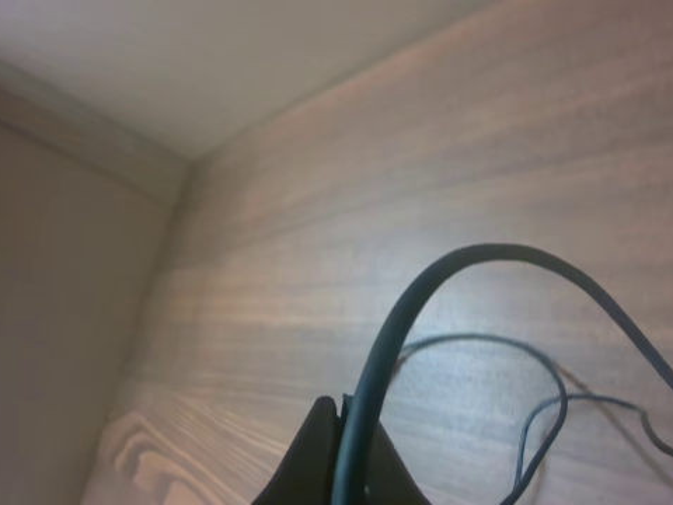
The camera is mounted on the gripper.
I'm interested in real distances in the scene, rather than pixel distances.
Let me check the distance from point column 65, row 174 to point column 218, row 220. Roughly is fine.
0.34 m
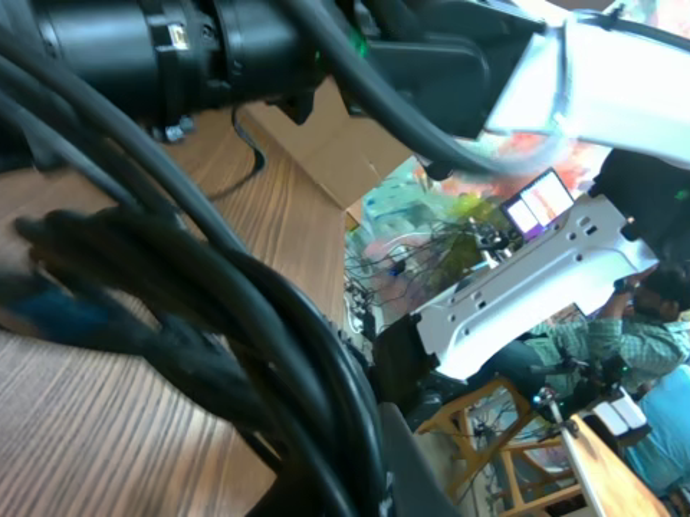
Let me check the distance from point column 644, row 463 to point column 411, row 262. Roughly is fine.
1.44 m
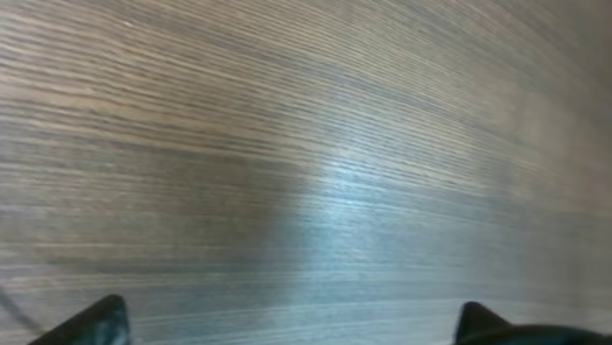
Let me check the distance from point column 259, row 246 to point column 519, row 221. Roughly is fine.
0.27 m
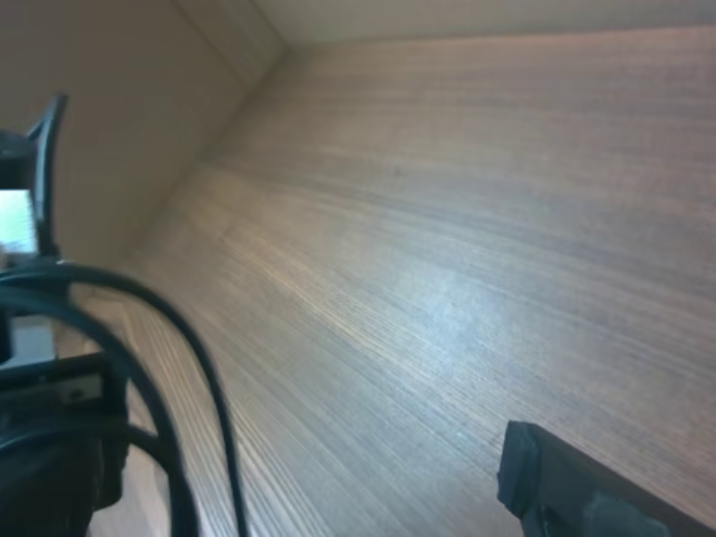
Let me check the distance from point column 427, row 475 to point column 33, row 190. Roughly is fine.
0.30 m
